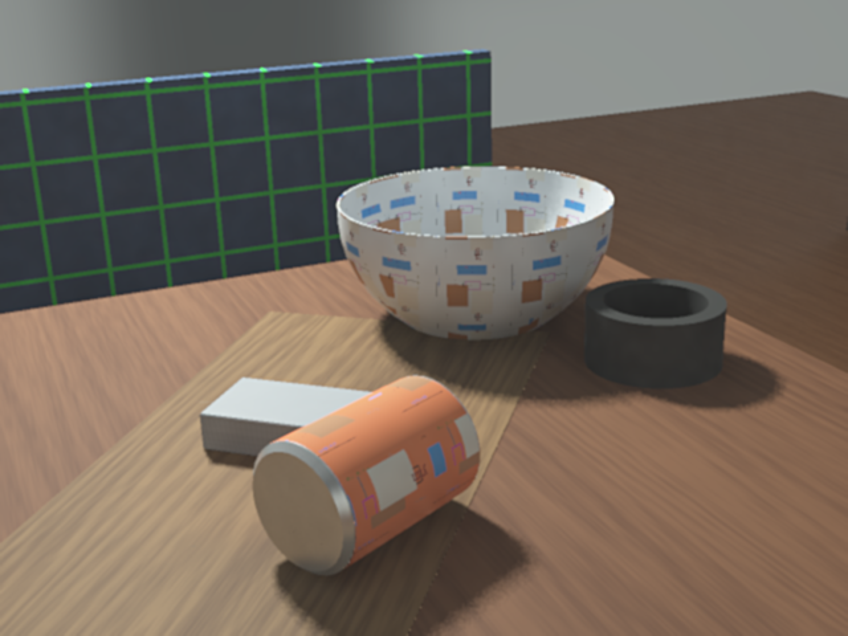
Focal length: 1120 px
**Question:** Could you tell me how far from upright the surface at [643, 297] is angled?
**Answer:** 0°

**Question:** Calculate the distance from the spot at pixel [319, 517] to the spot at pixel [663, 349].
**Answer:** 31.8 centimetres

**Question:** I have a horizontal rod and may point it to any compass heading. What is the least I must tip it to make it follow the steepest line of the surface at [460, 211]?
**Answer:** 74°

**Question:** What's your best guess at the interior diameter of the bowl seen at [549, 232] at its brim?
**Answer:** 22.0 centimetres

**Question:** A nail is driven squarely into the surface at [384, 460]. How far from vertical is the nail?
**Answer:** 51°

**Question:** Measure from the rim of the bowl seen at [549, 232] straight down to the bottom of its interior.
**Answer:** 9.4 centimetres

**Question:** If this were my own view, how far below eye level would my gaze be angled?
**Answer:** 21°

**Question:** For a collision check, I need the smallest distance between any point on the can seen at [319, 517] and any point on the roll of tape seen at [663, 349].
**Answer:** 19.8 centimetres

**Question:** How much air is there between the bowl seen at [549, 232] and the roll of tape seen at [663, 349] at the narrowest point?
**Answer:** 1.6 centimetres

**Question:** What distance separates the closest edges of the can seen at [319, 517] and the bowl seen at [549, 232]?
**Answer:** 17.9 centimetres

